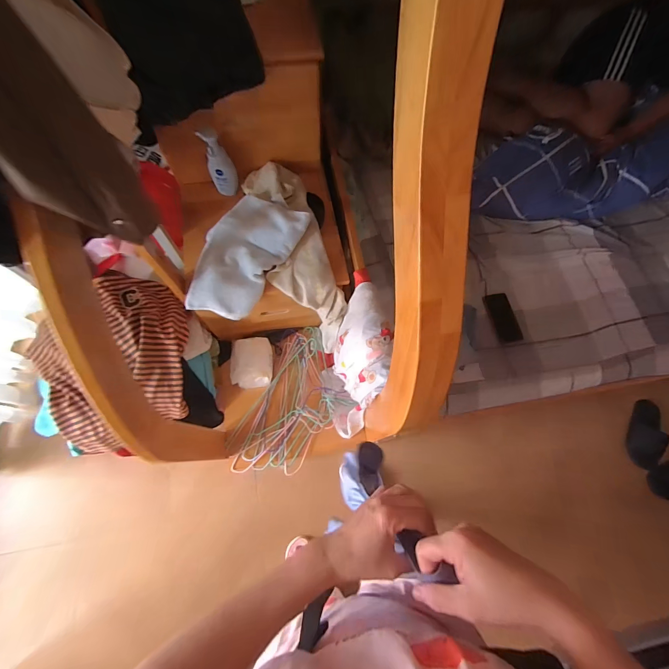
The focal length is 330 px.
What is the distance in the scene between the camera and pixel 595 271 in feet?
3.510

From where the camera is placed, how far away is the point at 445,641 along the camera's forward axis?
0.916 ft

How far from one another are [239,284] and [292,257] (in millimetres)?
141

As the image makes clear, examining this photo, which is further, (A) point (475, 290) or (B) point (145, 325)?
(A) point (475, 290)

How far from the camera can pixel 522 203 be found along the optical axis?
3.493ft

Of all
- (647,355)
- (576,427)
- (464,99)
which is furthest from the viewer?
(576,427)

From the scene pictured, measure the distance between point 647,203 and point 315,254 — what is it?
1243 mm

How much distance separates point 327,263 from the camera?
0.798 meters

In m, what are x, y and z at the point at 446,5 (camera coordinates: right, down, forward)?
(0.084, -0.245, 0.246)

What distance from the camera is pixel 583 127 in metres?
1.106

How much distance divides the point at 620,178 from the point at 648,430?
0.931 metres

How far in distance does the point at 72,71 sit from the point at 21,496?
51.30 inches

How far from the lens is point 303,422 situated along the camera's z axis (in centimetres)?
92.7

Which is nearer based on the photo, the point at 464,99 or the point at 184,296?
the point at 464,99

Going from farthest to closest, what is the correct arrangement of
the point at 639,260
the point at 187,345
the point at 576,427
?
the point at 576,427 → the point at 639,260 → the point at 187,345

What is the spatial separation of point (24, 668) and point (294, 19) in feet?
6.221

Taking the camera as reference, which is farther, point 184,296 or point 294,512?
point 294,512

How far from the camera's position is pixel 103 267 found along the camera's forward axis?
0.923 meters

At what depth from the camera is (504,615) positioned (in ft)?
0.872

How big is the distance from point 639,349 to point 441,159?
1053mm

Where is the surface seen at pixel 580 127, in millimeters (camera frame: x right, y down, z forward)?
(828, -697, 1113)

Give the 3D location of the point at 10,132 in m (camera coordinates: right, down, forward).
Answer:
(-0.262, -0.163, 0.266)

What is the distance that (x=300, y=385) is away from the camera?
97.2 centimetres
